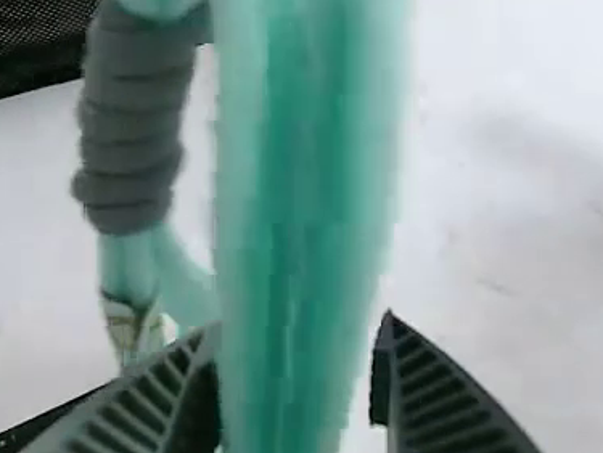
If I'm looking through this camera, how far away is the point at column 159, row 379? Roughly is fine. Tell me briefly.
Approximately 4 in.
What distance is there between the point at column 275, row 349 and the point at column 526, row 383? Roughly is fine. Answer in a sentence.
My estimate is 8 in.
Straight-line distance, the point at column 68, row 185 to the point at column 471, row 208? Roughly is fine. Tell me briefly.
About 8 in apart.
Between the point at column 311, row 344 and the point at column 52, row 362, how far is it? Roughly is fine. Tell me briefly.
About 9 in.
Which is nearer in depth, the point at column 526, row 383 or the point at column 275, row 349? Tell me briefly.
The point at column 275, row 349, it seems.
Need depth of the point at column 471, row 208 from the camera. Roughly is fine. Tell me briefly.
Looks like 14 in.
Which of the point at column 311, row 344 and the point at column 68, row 185 is the camera farther from? Answer in a sentence.
The farther one is the point at column 68, row 185.
